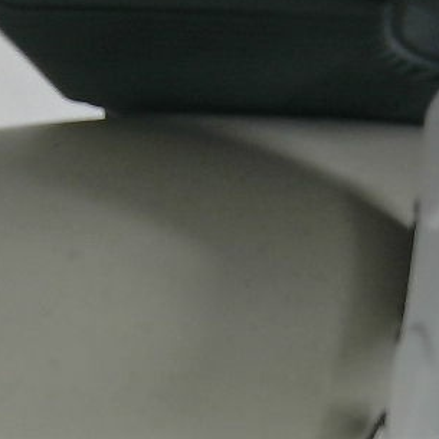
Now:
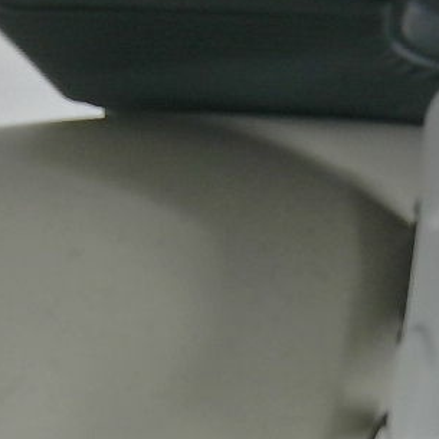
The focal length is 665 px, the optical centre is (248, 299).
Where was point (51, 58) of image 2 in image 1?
on the gripper
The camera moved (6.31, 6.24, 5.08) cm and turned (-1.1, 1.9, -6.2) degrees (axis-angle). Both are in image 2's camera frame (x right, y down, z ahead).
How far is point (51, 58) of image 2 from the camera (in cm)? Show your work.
Same point in image 1: it moves with the camera, so can't triangulate
Estimated depth: about 9.3 cm
